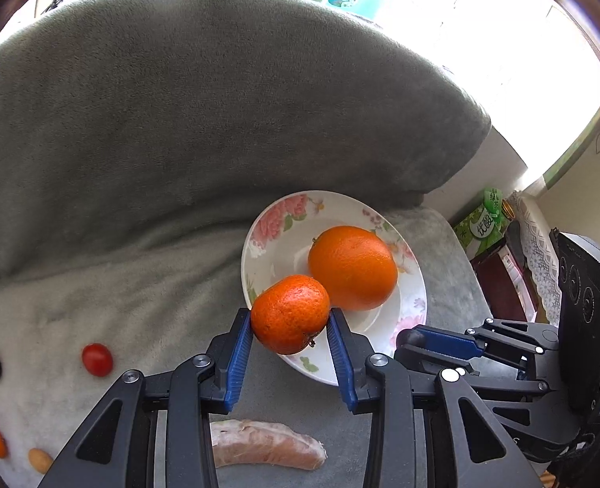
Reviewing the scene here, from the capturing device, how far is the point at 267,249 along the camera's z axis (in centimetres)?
19.3

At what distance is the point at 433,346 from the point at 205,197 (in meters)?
0.214

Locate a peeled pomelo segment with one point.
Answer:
[265, 449]

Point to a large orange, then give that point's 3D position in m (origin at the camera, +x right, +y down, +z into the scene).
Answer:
[353, 267], at (0.038, 0.016, 0.169)

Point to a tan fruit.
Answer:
[40,459]

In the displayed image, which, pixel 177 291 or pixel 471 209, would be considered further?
pixel 471 209

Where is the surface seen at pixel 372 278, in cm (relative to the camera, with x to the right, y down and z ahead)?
(5.4, 2.5, 17.2)

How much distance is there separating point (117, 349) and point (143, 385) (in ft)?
0.364

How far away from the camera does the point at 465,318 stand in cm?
26.7

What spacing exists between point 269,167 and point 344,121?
0.235 feet

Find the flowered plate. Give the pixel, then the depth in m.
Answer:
(271, 242), 0.199 m

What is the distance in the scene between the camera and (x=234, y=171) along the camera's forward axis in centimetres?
18.0

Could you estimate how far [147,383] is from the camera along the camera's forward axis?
6.0 cm

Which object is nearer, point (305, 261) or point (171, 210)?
point (171, 210)

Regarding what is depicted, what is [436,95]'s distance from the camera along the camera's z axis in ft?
0.570

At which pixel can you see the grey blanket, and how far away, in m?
[137, 298], 0.152 m

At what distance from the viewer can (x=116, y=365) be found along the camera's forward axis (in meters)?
0.122

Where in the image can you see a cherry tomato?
(97, 359)

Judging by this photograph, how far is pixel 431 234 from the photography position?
0.322 meters

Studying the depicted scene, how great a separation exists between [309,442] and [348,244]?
0.149m

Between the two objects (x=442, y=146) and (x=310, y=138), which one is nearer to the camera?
(x=310, y=138)

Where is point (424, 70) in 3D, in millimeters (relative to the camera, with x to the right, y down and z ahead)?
(107, -148, 147)

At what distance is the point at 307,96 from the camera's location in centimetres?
14.5
